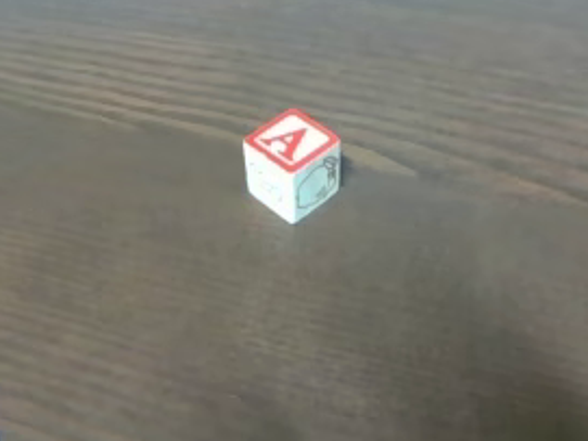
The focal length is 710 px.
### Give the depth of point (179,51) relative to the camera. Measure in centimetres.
38.7

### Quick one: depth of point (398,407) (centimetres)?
24.2

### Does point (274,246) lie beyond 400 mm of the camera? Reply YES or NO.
NO.

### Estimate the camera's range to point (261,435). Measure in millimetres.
238

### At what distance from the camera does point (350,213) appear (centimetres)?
30.2

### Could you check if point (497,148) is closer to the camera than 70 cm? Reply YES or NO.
YES.

